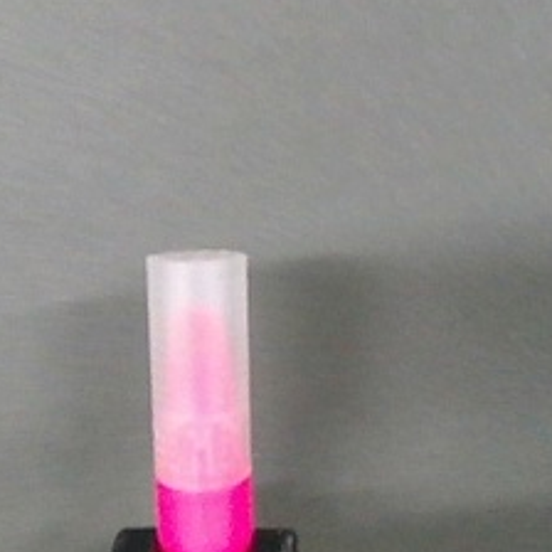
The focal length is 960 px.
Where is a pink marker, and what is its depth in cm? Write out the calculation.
Location: (198, 316)
Edges: (160, 551), (249, 547)
Apparent size = √((249 − 160)² + (551 − 547)²) = 89 px
True size ≈ 1.4 cm
Distance from the camera = focal length × true size ÷ apparent size = 960 × 1.4 ÷ 89 = 15.1 cm
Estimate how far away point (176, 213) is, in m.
0.185
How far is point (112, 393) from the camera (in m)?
0.188
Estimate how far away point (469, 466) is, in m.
0.191
